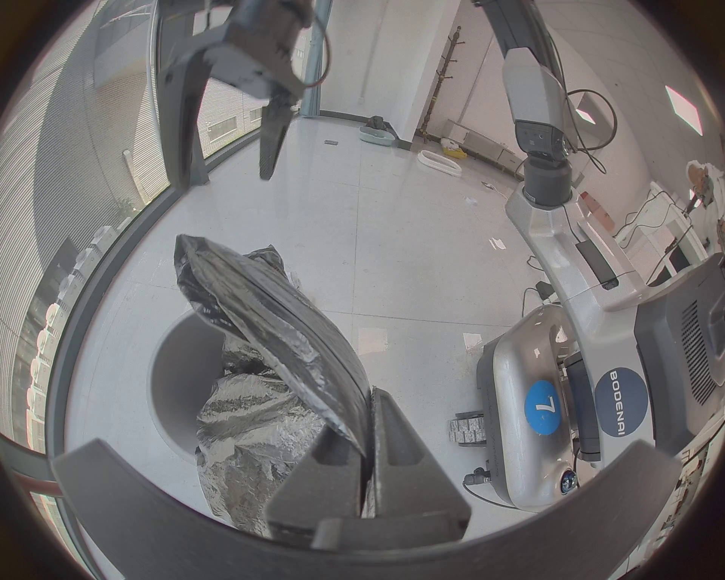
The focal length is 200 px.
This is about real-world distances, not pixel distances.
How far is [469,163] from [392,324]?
2.890 meters

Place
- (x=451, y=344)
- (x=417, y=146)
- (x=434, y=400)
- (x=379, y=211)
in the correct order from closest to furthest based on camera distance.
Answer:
(x=434, y=400)
(x=451, y=344)
(x=379, y=211)
(x=417, y=146)

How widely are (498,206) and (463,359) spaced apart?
5.233ft

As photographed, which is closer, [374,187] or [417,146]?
[374,187]

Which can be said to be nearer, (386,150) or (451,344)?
(451,344)

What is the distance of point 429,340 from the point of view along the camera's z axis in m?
0.575

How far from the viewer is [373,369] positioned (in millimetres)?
491

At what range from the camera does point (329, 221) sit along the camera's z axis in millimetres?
793

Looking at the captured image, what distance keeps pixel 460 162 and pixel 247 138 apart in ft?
7.829

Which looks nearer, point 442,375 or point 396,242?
point 442,375

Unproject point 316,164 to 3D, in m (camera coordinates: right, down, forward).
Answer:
(-0.293, -0.814, 1.119)

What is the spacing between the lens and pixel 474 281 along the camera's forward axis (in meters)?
0.777

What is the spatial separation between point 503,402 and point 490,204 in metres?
1.716

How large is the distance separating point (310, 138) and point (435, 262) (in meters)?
1.593

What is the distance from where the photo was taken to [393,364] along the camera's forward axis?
0.510 m

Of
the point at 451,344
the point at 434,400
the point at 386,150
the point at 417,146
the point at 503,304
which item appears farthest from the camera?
the point at 417,146

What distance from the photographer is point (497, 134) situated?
2208mm

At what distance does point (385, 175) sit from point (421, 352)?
1.176 meters

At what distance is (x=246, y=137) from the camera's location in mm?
1178

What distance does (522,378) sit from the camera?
0.924ft

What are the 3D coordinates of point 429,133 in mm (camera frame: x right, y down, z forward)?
(1076, -2498, 2510)

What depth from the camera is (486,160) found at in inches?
102.30

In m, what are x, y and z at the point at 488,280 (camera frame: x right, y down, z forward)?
(0.582, -0.042, 0.807)
